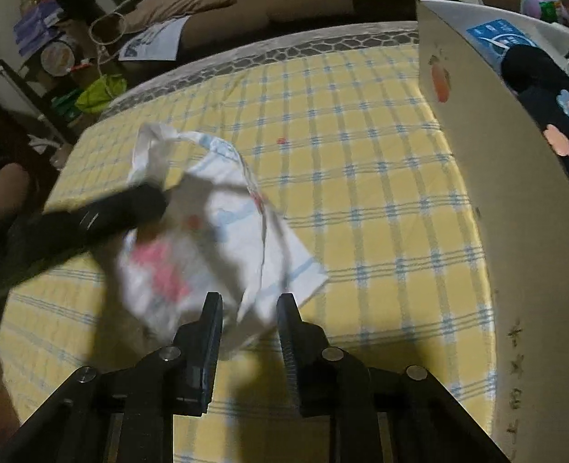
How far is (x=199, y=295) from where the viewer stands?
19.3 centimetres

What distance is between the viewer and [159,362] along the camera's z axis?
69mm

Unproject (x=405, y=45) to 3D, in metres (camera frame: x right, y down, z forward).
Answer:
(0.191, -0.273, 0.328)

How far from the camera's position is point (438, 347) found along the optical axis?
0.495 ft

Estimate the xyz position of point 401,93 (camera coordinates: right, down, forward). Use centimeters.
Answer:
(13.8, -15.3, 27.3)

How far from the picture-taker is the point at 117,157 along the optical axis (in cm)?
34.7

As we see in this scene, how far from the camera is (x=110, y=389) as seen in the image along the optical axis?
0.06 meters

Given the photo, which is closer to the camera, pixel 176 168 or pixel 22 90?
pixel 176 168

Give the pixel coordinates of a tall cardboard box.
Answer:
(496, 205)

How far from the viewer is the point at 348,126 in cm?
26.5

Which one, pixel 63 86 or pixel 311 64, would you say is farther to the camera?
pixel 63 86

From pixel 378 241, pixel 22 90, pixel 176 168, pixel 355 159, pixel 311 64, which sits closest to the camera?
pixel 378 241

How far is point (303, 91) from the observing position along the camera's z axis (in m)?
0.31

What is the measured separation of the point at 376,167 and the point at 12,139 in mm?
1034

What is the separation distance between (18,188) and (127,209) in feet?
2.92

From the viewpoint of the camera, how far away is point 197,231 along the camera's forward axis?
226 millimetres

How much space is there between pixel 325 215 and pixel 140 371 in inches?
7.06

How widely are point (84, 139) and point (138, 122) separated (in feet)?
0.53
